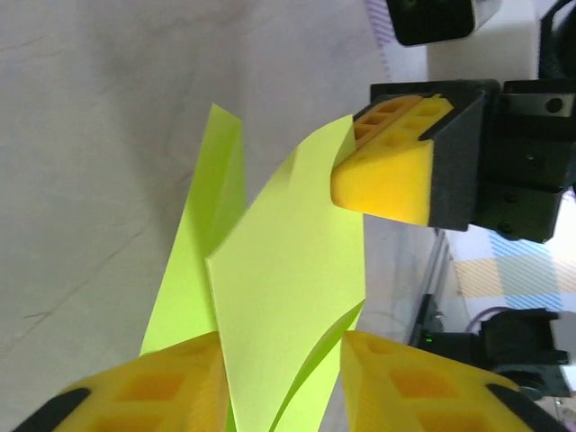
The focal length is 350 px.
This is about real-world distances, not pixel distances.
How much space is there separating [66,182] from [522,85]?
0.661 ft

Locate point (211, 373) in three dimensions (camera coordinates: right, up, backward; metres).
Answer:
(-0.015, -0.032, -0.071)

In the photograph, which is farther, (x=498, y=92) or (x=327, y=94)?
(x=327, y=94)

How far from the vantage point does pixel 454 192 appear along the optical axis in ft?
0.469

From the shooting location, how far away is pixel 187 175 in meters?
0.197

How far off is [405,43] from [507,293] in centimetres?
67.8

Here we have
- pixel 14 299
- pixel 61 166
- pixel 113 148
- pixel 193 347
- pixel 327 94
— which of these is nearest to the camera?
pixel 193 347

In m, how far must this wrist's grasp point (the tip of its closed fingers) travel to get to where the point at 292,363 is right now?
0.041

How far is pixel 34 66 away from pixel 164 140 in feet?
0.207

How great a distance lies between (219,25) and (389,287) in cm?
32.1

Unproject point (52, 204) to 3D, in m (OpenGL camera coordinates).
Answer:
(-0.091, 0.005, -0.139)

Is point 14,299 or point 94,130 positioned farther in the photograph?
point 94,130

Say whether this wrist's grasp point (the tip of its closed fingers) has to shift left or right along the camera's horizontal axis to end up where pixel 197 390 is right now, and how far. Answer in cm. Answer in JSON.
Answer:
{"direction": "left", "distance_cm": 1.6}

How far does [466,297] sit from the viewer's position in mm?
728

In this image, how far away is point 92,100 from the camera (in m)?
0.159

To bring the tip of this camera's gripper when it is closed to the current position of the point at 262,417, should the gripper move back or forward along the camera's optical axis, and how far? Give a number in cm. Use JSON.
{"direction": "forward", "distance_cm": 2.4}

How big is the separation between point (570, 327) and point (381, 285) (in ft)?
0.619

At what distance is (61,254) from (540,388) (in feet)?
1.403

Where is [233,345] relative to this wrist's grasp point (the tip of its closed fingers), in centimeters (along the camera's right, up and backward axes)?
(-1.4, 0.1, -0.2)

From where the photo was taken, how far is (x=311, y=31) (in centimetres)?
36.4

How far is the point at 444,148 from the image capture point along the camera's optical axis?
0.432ft

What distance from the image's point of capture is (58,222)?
0.139m

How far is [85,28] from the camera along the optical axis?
16.2 cm

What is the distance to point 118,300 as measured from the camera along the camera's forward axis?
153 mm

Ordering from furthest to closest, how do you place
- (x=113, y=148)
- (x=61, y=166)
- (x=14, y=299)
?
1. (x=113, y=148)
2. (x=61, y=166)
3. (x=14, y=299)

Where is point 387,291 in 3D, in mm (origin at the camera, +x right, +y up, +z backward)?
(121, -85, -407)

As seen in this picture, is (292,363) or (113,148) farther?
(113,148)
